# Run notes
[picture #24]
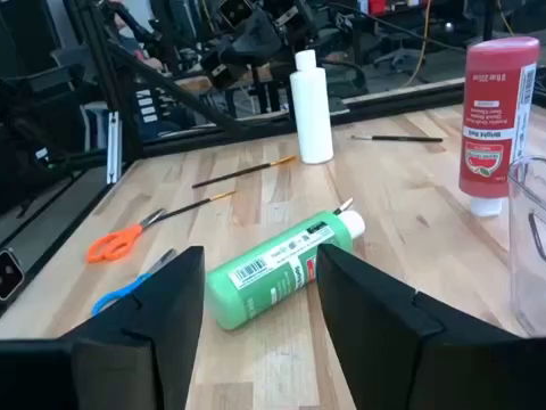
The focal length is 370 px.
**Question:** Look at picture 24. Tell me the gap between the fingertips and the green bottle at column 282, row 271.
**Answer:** I estimate 199 millimeters.

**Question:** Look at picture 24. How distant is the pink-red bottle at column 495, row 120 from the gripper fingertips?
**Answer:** It measures 304 millimeters.

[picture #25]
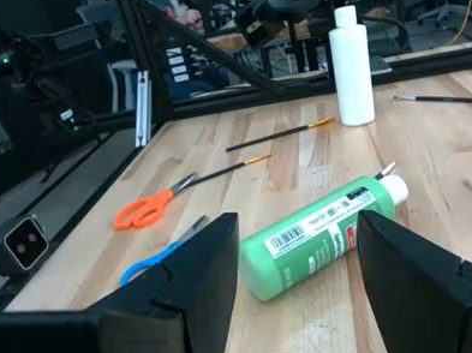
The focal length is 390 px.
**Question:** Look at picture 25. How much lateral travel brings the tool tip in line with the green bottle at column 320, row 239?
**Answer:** It's 28 millimeters to the right.

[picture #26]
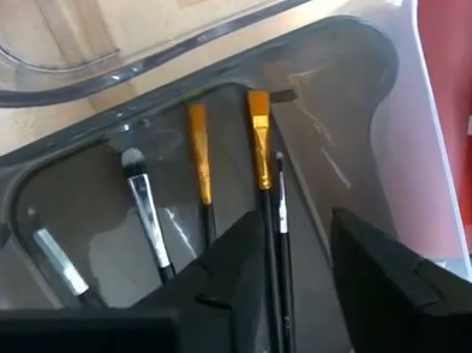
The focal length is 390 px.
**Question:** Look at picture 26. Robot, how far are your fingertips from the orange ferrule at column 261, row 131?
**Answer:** It's 87 millimeters.

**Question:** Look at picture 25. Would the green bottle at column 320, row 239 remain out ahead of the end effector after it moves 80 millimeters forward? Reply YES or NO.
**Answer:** YES

